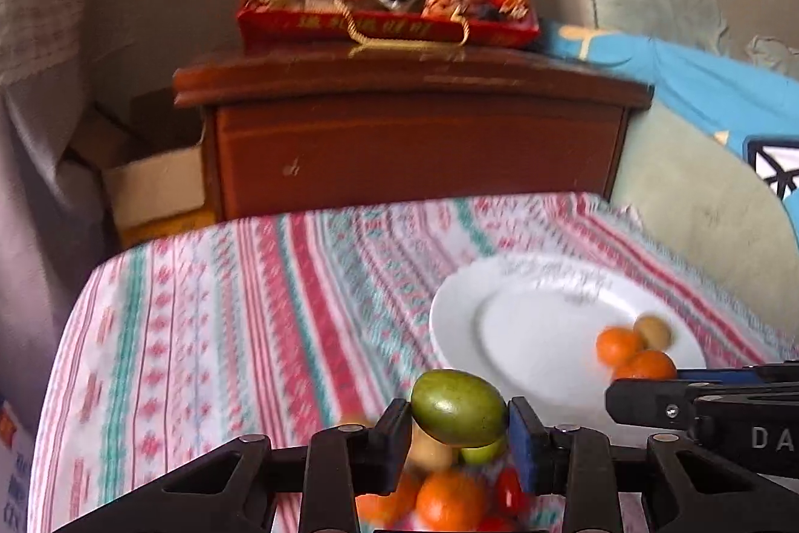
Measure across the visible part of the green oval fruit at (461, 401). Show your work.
True size ~ 2.5 cm
Edge pixels: (447, 444), (470, 374)
Size in the image = sqrt((470 - 447)**2 + (444 - 374)**2) = 74 px
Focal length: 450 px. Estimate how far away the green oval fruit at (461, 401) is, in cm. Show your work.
Distance = focal length * true size / size in the image = 450 * 2.5 / 74 = 15.2 cm
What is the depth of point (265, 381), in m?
0.258
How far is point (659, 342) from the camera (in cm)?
30.6
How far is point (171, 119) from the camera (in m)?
0.596
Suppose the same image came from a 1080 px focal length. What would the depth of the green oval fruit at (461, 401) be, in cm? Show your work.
Distance = focal length * true size / size in the image = 1080 * 2.5 / 74 = 36.5 cm
